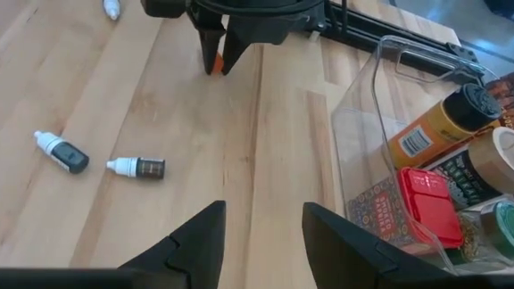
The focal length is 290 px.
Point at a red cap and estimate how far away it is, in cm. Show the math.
Location: (425, 191)
Opposite edges: (417, 169), (442, 245)
Apparent size = sqrt((442 - 417)^2 + (245 - 169)^2) = 80 px
True size: about 6.4 cm
Distance from the camera = focal length * true size / apparent size = 290 * 6.4 / 80 = 23.2 cm
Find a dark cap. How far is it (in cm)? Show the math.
Location: (472, 107)
Opposite edges: (453, 121), (490, 95)
Apparent size = sqrt((490 - 453)^2 + (121 - 95)^2) = 45 px
True size: about 4.5 cm
Distance from the camera = focal length * true size / apparent size = 290 * 4.5 / 45 = 29.0 cm
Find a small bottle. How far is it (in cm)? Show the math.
Location: (65, 154)
Opposite edges: (36, 132), (84, 168)
Apparent size = sqrt((84 - 36)^2 + (168 - 132)^2) = 60 px
True size: about 5.2 cm
Distance from the camera = focal length * true size / apparent size = 290 * 5.2 / 60 = 25.1 cm
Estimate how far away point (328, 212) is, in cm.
9.3
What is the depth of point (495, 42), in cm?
284.3
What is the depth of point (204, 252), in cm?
7.1
